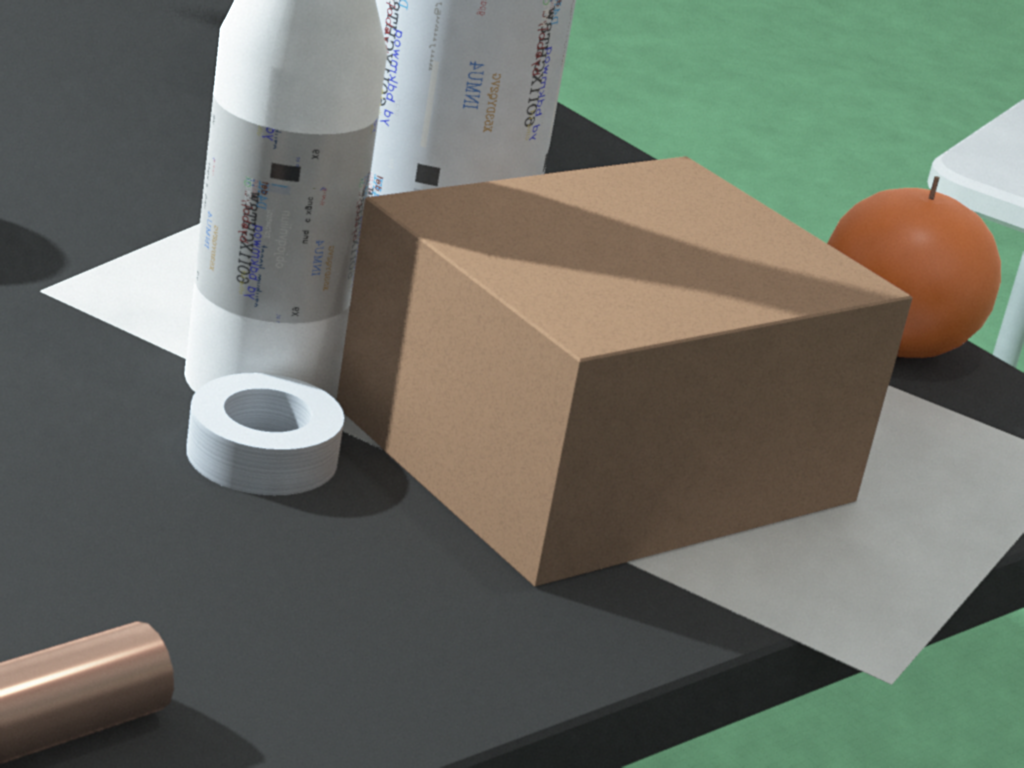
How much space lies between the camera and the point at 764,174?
3.09 metres

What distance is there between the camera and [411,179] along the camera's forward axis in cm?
89.0

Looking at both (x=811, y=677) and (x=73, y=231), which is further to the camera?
(x=73, y=231)

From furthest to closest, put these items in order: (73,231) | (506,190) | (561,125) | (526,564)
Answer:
(561,125) → (73,231) → (506,190) → (526,564)

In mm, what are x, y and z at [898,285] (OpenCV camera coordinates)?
(162, -41, 904)

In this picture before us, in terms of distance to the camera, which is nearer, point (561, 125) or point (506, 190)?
point (506, 190)

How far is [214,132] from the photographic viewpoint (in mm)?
774

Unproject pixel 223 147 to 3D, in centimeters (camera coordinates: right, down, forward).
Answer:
(-10.3, -8.4, 76.9)

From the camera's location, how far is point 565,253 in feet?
2.51

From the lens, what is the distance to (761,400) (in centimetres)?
76.0

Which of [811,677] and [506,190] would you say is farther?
[506,190]

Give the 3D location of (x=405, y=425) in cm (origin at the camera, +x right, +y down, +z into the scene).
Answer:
(-3.9, 1.5, 78.5)

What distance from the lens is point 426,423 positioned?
773 millimetres

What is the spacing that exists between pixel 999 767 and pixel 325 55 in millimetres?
1342

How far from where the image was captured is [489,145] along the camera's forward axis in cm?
88.4

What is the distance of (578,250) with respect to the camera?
0.77m

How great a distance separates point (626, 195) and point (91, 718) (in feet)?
1.03

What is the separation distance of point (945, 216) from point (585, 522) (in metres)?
0.27

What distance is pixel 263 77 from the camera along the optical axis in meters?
0.75

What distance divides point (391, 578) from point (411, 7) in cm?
25.4

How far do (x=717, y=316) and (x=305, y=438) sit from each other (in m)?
0.15

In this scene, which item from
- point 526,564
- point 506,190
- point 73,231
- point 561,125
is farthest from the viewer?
point 561,125

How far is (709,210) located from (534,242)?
8.7cm
